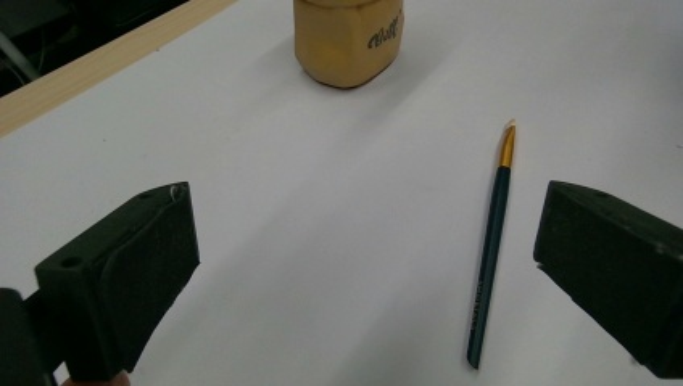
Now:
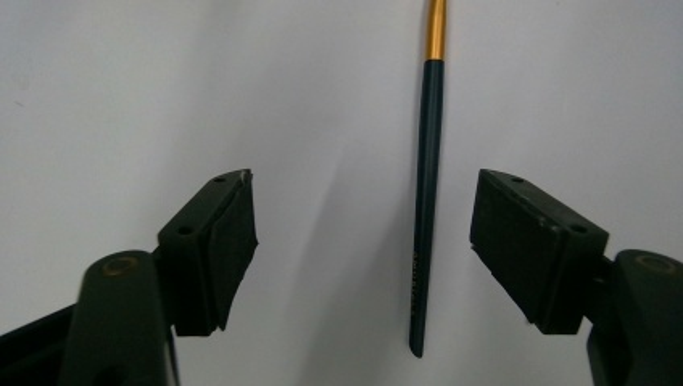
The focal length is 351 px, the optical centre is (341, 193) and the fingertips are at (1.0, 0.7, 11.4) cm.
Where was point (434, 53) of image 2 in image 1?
[504, 164]
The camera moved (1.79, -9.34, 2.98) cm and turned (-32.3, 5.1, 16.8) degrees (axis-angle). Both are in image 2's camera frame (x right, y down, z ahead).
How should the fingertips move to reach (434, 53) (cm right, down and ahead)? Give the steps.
Same point in image 1: (504, 164)
Lens distortion: small
Corrected for the turn = (504, 164) rotated by (32.3, -5.1, -16.8) degrees = (455, -122)
Disparity in y = -122 - 53 = -175 px
Pixels from centre = -122 - 193 = -315 px
Depth = (focal length * move down - pixels from centre * move ahead) / disparity = (351 * (-9.34) - (-315) * 2.98) / (-175) = (-3278.34 - (-938.7)) / (-175) = -2339.64 / (-175) = 13.4 cm
Right of the camera = (x - centre x) * depth / focal length = (434 - 341) * 13.4 / 351 = 3.6 cm
Down from the camera = (y - centre y) * depth / focal length = (53 - 193) * 13.4 / 351 = -5.3 cm
Offset = (right, down, depth) - fingertips = (3.6, -5.3, 13.4) - (1.0, 0.7, 11.4) = (2.6, -6.0, 2.0) cm
Would closing now pinch that exact spot? no
